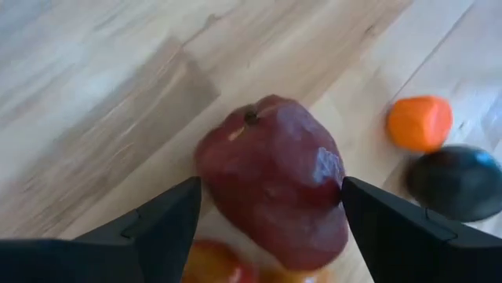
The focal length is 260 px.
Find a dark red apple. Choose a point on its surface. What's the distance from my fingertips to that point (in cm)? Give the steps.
Where the fingertips would meet: at (276, 188), depth: about 11.0 cm
Dark red apple: at (274, 181), depth: about 10.0 cm
Forward = object depth - fingertip depth = 10.0 - 11.0 = -1.0 cm
Right of the fingertips: about -0.1 cm
Down from the fingertips: about -0.5 cm
Distance = sqrt(forward^2 + right^2 + down^2) = sqrt((-1.0)^2 + (-0.1)^2 + (-0.5)^2) = 1.1 cm
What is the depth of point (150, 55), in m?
0.131
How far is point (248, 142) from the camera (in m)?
0.102
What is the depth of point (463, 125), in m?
0.239
